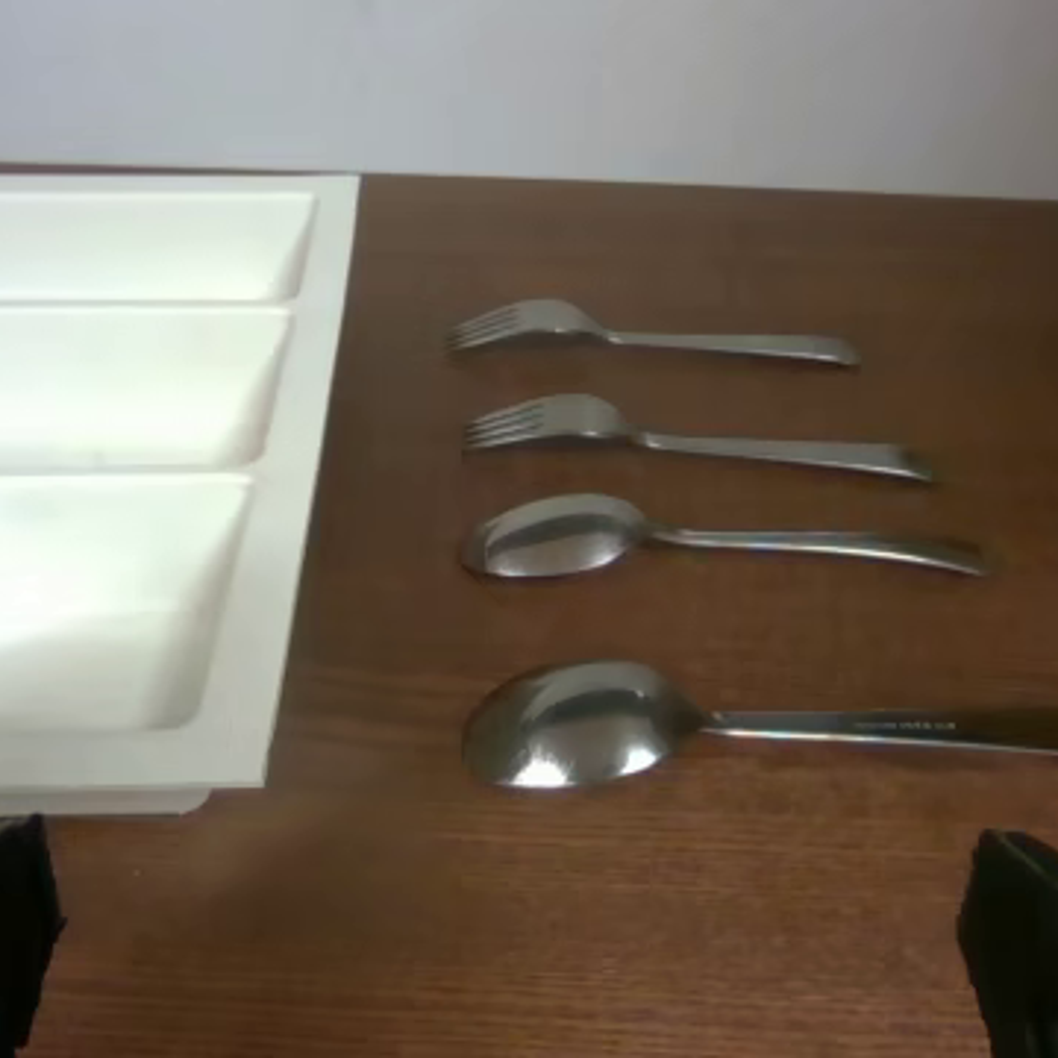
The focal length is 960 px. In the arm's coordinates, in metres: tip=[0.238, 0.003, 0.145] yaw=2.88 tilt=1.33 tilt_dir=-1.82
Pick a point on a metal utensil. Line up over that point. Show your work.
Metal utensil: pixel (577, 724)
Where the gripper would land: below the picture
Error right in the picture ≈ 0.016 m
Error up in the picture ≈ 0.127 m
Picture right, in the arm's axes = (cos(yaw), sin(yaw)) = (cos(2.88), sin(2.88)) = (-0.966, 0.259)
Picture up, in the arm's axes = (-sin(yaw), cos(yaw)) = (-0.259, -0.966)
Move = error right × picture right + error up × picture up = 0.016 × (-0.966, 0.259) + 0.127 × (-0.259, -0.966) = (-0.048, -0.119) m
New position = tip + move = (0.238, 0.003) + (-0.048, -0.119) = (0.190, -0.116) m
Distance to move = √((-0.048)² + (-0.119)²) = 0.128 m
Lined up before moving (within 0.02 m)? 0.128 ≥ 0.02, so no
